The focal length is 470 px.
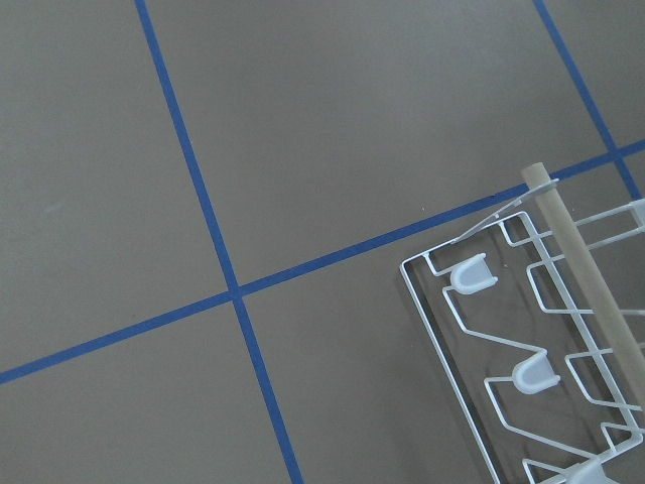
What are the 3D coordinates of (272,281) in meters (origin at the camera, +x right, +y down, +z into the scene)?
(-0.048, 0.036, 0.450)

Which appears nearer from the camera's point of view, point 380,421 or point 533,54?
point 380,421

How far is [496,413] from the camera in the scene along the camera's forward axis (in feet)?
1.397

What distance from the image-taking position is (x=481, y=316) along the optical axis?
441mm

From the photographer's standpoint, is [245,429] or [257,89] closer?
[245,429]

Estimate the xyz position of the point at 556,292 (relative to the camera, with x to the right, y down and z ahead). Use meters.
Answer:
(0.222, 0.046, 0.443)

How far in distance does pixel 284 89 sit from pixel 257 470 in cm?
37.0

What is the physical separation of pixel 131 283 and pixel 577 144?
0.464 metres

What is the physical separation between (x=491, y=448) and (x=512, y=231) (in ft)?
0.660

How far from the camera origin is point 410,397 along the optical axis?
429 mm

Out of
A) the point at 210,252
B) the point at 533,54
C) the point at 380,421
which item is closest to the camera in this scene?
the point at 380,421

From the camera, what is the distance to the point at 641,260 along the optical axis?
0.451 meters

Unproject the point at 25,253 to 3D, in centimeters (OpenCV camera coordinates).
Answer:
(-29.1, 1.0, 45.8)

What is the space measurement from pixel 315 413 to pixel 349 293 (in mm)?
114

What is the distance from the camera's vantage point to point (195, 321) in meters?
0.445

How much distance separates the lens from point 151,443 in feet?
1.397

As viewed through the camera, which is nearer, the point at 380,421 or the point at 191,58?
the point at 380,421

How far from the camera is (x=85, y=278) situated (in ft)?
1.486

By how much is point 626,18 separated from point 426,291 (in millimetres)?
367

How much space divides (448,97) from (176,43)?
0.291 metres

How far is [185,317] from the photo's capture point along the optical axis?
17.53 inches

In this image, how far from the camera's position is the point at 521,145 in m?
0.472

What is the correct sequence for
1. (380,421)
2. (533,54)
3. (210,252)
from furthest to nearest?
(533,54) → (210,252) → (380,421)
